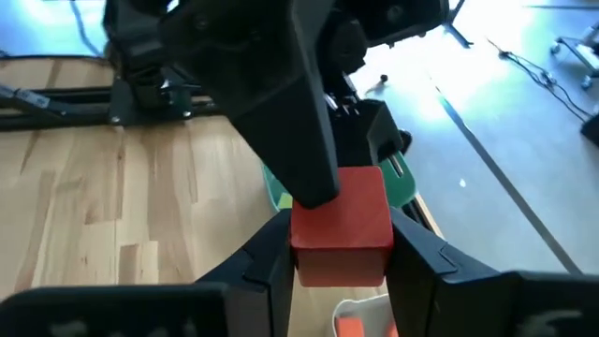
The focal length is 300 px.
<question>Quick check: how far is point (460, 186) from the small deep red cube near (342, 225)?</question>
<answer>1851 millimetres</answer>
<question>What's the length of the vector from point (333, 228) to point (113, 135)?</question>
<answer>517 millimetres</answer>
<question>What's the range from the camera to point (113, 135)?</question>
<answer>489 millimetres</answer>
